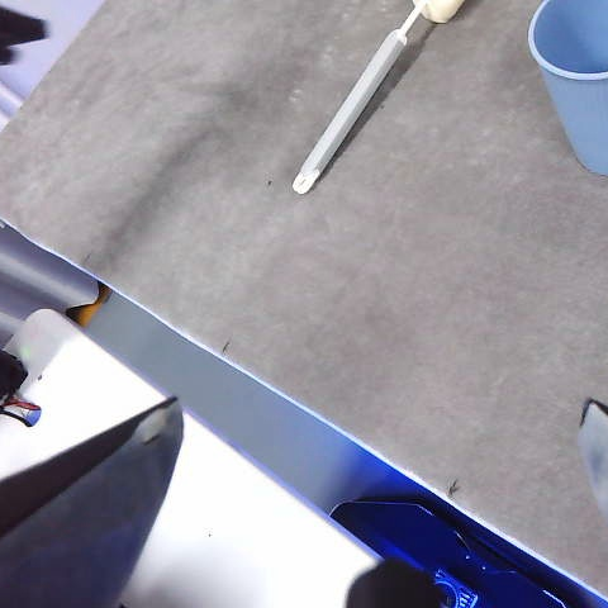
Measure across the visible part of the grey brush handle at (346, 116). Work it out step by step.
Actual span ≈ 16.4 cm
Edges: (297, 191), (401, 32)
Apparent span = √((401 - 297)² + (191 - 32)²) = 190 px
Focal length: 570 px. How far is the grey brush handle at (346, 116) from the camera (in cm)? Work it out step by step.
Depth = focal length · actual span / apparent span = 570 · 16.4 / 190 = 49.2 cm
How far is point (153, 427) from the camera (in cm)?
11.3
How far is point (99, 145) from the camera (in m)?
0.650
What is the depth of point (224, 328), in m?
0.465
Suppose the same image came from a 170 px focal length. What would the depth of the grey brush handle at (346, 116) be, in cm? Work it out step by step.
Depth = focal length · actual span / apparent span = 170 · 16.4 / 190 = 14.7 cm
